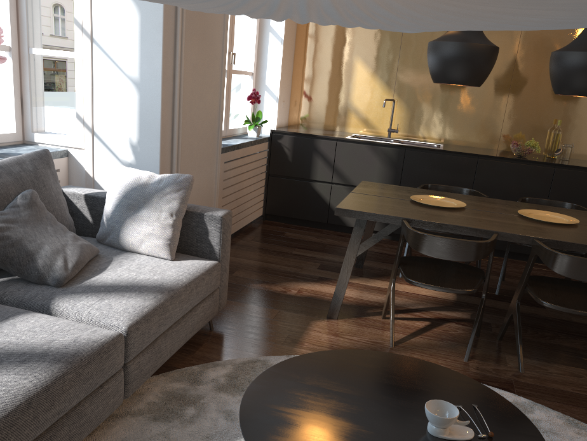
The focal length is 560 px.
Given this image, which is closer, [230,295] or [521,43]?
[230,295]

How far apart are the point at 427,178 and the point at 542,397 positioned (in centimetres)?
270

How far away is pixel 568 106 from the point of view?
17.5ft

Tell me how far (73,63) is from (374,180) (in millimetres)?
45841

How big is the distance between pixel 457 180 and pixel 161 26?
9.66 ft

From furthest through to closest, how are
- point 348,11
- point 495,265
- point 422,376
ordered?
1. point 495,265
2. point 422,376
3. point 348,11

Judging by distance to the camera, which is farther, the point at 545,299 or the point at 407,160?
the point at 407,160

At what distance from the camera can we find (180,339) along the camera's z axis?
2556mm

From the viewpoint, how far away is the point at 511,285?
4.33 metres

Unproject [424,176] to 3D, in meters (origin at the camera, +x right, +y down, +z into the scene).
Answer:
(1.17, -0.39, 5.10)

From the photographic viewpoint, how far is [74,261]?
2439 mm

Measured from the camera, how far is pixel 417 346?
311cm

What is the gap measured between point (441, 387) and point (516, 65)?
4.42 meters

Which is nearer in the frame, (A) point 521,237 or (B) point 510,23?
(B) point 510,23

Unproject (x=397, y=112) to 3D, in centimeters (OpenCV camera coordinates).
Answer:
(104, -107, 573)

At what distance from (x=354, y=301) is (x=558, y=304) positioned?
1.26 meters

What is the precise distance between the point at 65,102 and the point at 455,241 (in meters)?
21.0

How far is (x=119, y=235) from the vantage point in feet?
9.32

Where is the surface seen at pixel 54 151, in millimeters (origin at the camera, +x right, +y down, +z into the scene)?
(-1437, -410, 3399)

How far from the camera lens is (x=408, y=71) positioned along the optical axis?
563 cm

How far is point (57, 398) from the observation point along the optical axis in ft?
5.55

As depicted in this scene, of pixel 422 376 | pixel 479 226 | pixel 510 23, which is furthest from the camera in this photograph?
pixel 479 226

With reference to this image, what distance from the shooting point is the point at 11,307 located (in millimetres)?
2138
